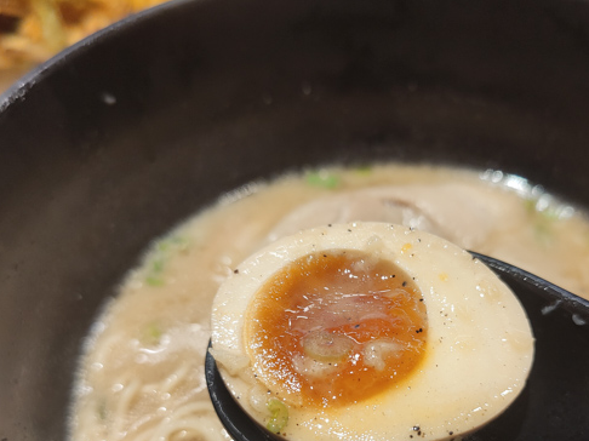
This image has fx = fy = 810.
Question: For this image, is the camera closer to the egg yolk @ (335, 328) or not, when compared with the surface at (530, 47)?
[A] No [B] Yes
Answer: [B] Yes

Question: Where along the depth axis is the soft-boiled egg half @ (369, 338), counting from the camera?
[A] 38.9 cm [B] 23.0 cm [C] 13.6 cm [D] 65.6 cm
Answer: [C] 13.6 cm

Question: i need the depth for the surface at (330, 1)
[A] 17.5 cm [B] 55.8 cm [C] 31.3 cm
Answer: [A] 17.5 cm

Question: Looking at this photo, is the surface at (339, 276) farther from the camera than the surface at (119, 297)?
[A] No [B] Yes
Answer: [A] No

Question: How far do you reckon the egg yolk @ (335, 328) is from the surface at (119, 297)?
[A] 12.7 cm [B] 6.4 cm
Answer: [B] 6.4 cm

